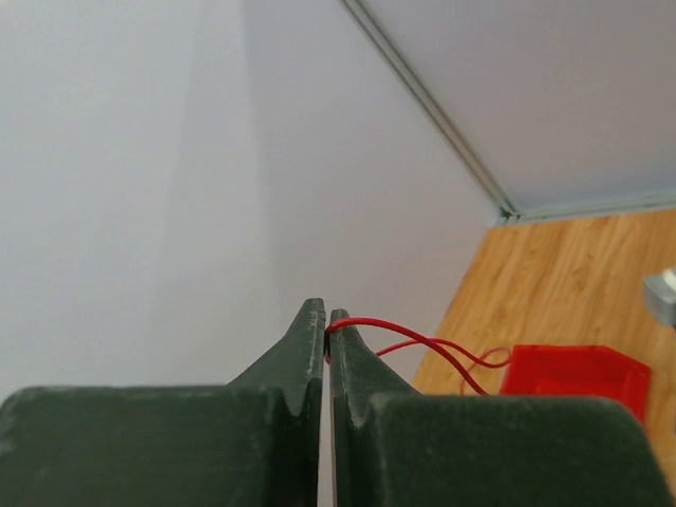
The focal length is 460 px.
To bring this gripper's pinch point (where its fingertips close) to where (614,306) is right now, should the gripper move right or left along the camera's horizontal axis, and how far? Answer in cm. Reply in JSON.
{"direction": "right", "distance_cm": 46.0}

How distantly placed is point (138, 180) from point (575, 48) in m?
0.732

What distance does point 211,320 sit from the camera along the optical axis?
2.375 feet

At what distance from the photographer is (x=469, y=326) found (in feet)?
3.105

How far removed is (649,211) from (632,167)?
103 mm

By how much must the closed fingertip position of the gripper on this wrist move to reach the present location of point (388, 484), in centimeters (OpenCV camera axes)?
(0.7, -0.4, -11.7)

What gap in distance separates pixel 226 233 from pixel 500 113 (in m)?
0.606

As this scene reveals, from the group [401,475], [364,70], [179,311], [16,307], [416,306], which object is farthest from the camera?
[416,306]

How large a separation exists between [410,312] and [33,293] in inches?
26.54

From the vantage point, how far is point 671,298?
0.327 meters

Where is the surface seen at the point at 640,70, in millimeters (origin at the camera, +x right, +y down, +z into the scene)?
(487, -295, 737)

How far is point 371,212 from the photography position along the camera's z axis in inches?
35.95

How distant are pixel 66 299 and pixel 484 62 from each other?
81.5cm

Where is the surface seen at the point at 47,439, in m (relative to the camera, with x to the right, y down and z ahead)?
(-0.021, 0.013, 0.032)

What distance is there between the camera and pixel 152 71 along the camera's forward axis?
0.682m

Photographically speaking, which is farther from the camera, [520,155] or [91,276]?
[520,155]

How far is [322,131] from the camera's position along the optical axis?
2.802 feet

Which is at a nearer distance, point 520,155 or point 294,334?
point 294,334

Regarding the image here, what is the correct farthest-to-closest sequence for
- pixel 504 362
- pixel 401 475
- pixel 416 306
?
pixel 416 306
pixel 504 362
pixel 401 475

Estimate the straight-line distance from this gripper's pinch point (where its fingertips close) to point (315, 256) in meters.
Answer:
0.688

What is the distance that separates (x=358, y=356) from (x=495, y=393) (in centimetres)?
77.9

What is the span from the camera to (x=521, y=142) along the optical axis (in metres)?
0.970

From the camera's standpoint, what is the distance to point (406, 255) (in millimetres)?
962

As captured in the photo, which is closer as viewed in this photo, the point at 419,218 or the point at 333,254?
the point at 333,254

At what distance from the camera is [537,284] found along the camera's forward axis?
2.938 feet

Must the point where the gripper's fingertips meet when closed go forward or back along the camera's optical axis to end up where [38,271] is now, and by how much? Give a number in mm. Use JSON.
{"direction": "forward", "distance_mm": 442}

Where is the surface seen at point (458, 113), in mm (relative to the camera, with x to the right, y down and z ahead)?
(261, -303, 993)
